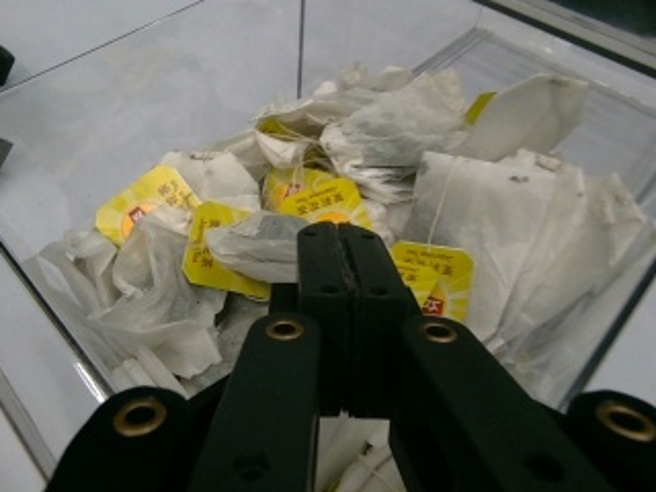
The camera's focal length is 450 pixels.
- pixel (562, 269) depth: 132 mm
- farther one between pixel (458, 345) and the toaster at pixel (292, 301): can't see any toaster
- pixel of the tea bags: (439, 195)
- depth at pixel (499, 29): 323 mm
